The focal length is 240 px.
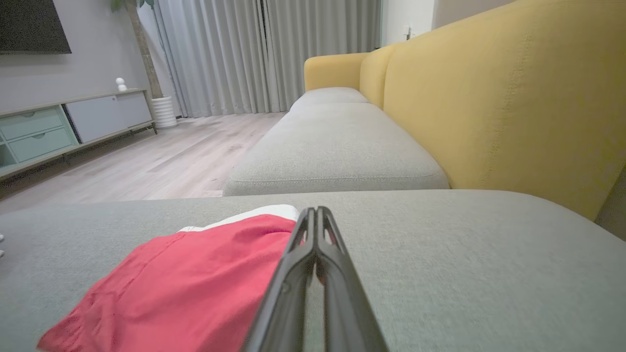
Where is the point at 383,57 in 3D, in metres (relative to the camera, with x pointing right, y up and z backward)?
(0.431, 0.856, -1.472)

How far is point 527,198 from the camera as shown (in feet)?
1.27

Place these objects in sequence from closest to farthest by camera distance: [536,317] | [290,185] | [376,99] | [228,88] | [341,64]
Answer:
[536,317] < [290,185] < [376,99] < [341,64] < [228,88]

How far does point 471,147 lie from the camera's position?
0.52 meters

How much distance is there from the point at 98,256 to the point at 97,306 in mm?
146

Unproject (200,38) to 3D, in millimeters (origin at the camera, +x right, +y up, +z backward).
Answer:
(-1536, 2141, -3190)

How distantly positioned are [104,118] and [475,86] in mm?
2752

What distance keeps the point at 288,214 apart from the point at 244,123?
2.98 metres

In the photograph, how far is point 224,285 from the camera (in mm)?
172

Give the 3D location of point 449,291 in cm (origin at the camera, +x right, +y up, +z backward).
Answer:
(12.1, -8.5, -21.3)

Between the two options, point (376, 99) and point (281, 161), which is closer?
point (281, 161)

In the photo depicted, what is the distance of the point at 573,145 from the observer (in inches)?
17.10

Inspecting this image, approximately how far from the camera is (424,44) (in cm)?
82.3

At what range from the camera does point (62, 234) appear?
334mm

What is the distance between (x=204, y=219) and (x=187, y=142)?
7.621 ft

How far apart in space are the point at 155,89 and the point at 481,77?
11.493 feet

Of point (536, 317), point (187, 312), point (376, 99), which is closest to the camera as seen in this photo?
point (187, 312)

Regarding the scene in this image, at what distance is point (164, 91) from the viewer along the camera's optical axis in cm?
323.2

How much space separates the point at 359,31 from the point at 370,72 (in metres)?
1.73

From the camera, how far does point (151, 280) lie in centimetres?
18.4

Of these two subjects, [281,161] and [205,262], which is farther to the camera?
[281,161]

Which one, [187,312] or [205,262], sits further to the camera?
[205,262]

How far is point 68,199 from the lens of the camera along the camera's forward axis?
136.1 cm
